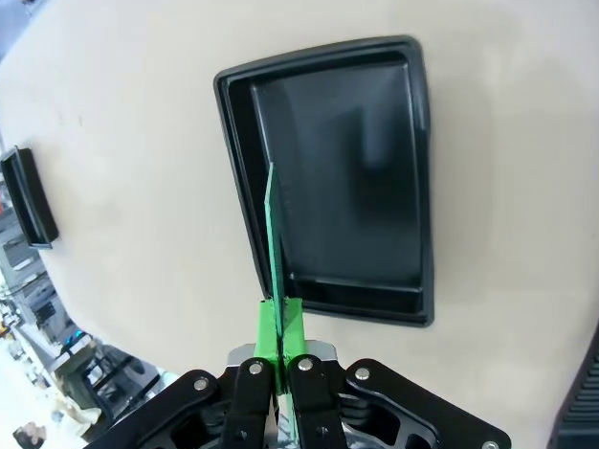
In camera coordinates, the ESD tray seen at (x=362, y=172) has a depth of 9.2 inches.
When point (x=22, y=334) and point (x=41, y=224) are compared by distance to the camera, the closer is point (x=41, y=224).
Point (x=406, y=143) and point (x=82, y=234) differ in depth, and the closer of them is point (x=406, y=143).
